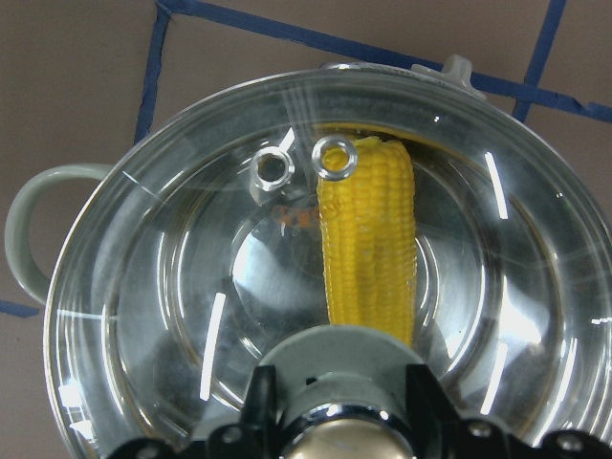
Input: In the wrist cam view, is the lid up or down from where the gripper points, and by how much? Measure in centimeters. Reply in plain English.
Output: Roughly 3.4 cm up.
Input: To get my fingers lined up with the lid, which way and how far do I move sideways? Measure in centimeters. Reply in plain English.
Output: Just about 7.4 cm to the left.
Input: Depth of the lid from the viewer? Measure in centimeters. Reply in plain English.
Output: Maybe 23.7 cm.
